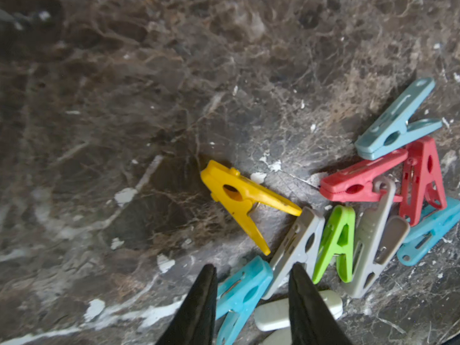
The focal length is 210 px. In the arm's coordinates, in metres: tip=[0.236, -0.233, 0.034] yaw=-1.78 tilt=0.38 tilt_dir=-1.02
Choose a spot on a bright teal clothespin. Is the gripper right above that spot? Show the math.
Bright teal clothespin: pixel (243, 288)
Going straight down, the gripper lands at: (239, 243)
Gap right in the image ≈ 0.000 m
Gap up in the image ≈ -0.018 m
Image right, in the arm's axes = (cos(yaw), sin(yaw)) = (cos(-1.78), sin(-1.78)) = (-0.208, -0.978)
Image up, in the arm's axes = (-sin(yaw), cos(yaw)) = (0.978, -0.208)
Move = gap right × image right + gap up × image up = 0.000 × (-0.208, -0.978) + (-0.018) × (0.978, -0.208) = (-0.018, 0.004) m
Goal = tip + move = (0.236, -0.233) + (-0.018, 0.004) = (0.218, -0.229) m
Distance to move = √((-0.018)² + 0.004²) = 0.018 m
Lined up (within 0.02 m)? 0.018 < 0.02, so yes
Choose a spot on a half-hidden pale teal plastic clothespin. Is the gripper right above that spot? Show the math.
Half-hidden pale teal plastic clothespin: pixel (438, 221)
Going straight down, the gripper lands at: (239, 243)
Gap right in the image ≈ 0.139 m
Gap up in the image ≈ -0.002 m
Image right, in the arm's axes = (cos(yaw), sin(yaw)) = (cos(-1.78), sin(-1.78)) = (-0.208, -0.978)
Image up, in the arm's axes = (-sin(yaw), cos(yaw)) = (0.978, -0.208)
Move = gap right × image right + gap up × image up = 0.139 × (-0.208, -0.978) + (-0.002) × (0.978, -0.208) = (-0.031, -0.136) m
Goal = tip + move = (0.236, -0.233) + (-0.031, -0.136) = (0.205, -0.369) m
Distance to move = √((-0.031)² + (-0.136)²) = 0.139 m
Lined up (within 0.02 m)? 0.139 ≥ 0.02, so no
